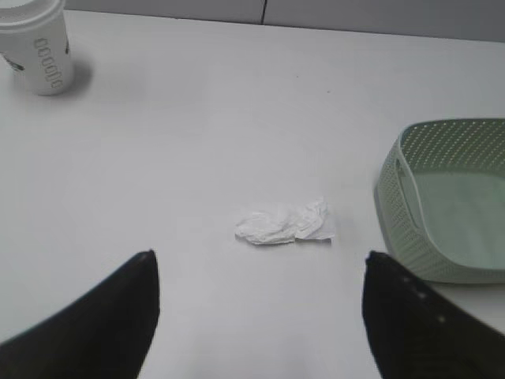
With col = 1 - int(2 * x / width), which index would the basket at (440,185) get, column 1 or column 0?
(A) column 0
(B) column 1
A
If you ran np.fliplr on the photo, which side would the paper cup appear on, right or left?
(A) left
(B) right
B
